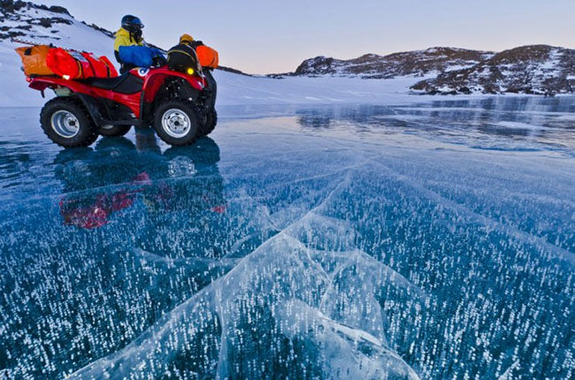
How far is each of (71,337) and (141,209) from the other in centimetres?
118

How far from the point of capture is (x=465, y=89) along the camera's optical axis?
41.6 m

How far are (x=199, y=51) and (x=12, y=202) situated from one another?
348 centimetres

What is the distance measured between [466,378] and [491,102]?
26.3 metres

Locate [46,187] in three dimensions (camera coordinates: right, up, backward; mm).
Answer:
(-2139, 20, -2547)

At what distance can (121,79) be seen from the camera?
4035 mm

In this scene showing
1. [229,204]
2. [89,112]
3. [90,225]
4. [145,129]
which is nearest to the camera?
[90,225]

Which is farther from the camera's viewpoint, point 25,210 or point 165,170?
point 165,170

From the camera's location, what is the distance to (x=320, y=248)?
160cm

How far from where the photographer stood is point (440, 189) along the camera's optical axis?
8.34ft

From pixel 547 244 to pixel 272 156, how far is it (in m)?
2.79

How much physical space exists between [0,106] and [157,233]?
13087mm

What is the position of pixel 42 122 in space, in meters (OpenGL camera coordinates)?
(-3.39, 0.94, -3.97)

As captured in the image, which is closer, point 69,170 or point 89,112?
point 69,170

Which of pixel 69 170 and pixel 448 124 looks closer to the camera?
pixel 69 170

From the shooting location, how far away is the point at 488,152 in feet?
12.9

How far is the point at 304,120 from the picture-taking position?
7.95 m

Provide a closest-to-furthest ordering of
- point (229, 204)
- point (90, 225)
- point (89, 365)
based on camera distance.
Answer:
point (89, 365)
point (90, 225)
point (229, 204)

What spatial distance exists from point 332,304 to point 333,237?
583mm

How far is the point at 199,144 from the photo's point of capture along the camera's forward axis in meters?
4.57

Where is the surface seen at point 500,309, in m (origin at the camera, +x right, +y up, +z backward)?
(0.84, -0.47, -1.13)

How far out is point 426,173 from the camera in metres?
3.00

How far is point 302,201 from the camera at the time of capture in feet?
7.55
